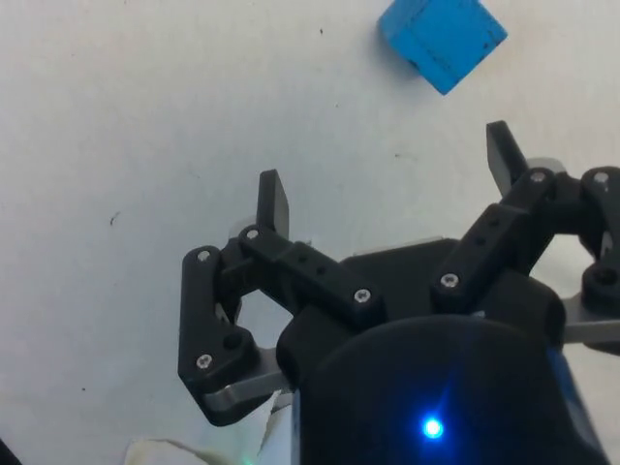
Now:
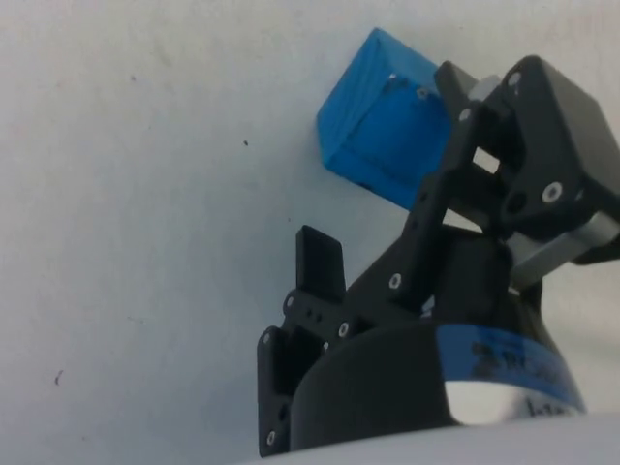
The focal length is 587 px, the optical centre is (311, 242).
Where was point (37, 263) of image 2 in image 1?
[132, 104]
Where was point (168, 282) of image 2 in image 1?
[229, 143]
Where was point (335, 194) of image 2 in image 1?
[377, 89]
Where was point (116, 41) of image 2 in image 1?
out of view
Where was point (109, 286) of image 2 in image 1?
[183, 138]
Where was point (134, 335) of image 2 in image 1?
[188, 189]
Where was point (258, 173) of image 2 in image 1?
[324, 59]
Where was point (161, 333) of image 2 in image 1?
[210, 191]
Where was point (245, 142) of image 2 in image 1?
[321, 31]
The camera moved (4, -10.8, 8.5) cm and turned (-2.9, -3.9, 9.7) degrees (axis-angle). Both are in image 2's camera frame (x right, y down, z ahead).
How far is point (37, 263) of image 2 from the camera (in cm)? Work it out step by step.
Same point in image 1: (132, 104)
Lens distortion: small
With the camera's turn undone = (132, 104) rotated by (2.9, 3.9, -9.7) degrees = (150, 104)
Disparity in y = 104 - 263 = -159 px
Pixels from centre = 104 - 242 = -138 px
Depth = (focal length × move down - pixels from centre × move ahead) / disparity = (587 × (-10.8) - (-138) × 8.5) / (-159) = (-6339.6 - (-1173)) / (-159) = -5166.6 / (-159) = 32.5 cm
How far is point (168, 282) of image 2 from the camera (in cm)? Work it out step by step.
Same point in image 1: (229, 143)
Lens distortion: small
With the camera's turn undone = (229, 143) rotated by (2.9, 3.9, -9.7) degrees = (251, 125)
Disparity in y = 125 - 282 = -157 px
Pixels from centre = 125 - 242 = -117 px
Depth = (focal length × move down - pixels from centre × move ahead) / disparity = (587 × (-10.8) - (-117) × 8.5) / (-157) = (-6339.6 - (-994.5)) / (-157) = -5345.1 / (-157) = 34.0 cm
